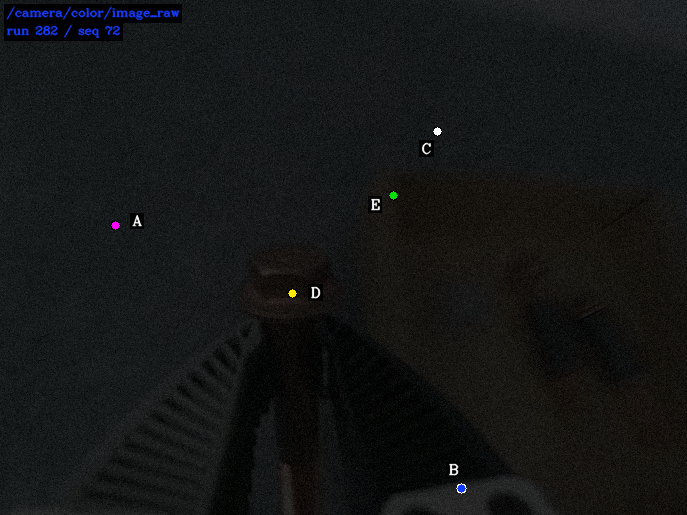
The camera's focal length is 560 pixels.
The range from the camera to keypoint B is seventy-seven millimetres.
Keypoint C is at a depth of three hundred forty-nine millimetres.
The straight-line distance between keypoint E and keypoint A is one hundred thirty-two millimetres.
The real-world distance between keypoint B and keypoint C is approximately two hundred ninety-seven millimetres.
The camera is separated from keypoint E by two hundred sixty-eight millimetres.
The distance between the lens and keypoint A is two hundred sixty millimetres.
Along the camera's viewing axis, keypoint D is one hundred thirteen millimetres out.
